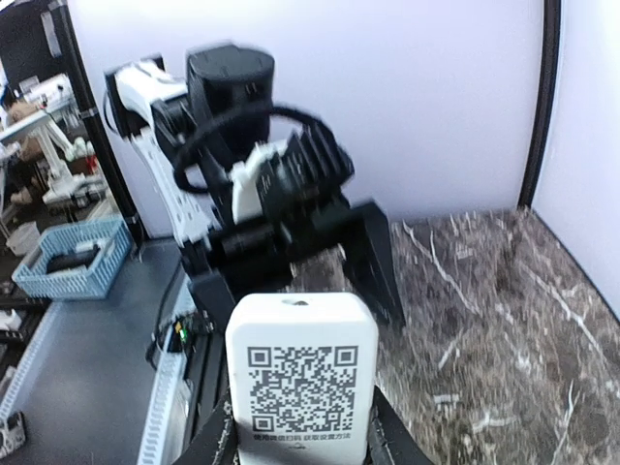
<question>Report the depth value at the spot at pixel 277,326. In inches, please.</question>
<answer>2.8 inches</answer>
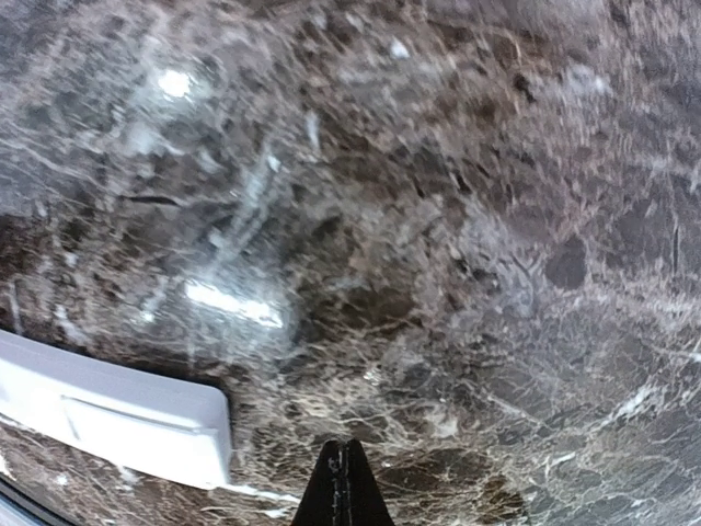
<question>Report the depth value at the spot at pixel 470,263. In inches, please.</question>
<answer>4.0 inches</answer>
